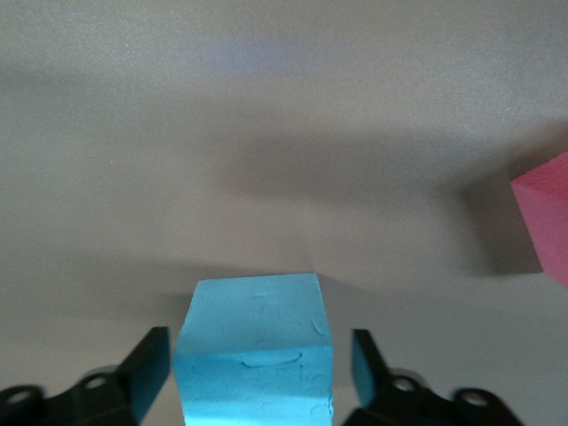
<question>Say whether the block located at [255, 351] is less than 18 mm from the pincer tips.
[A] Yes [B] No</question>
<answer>B</answer>
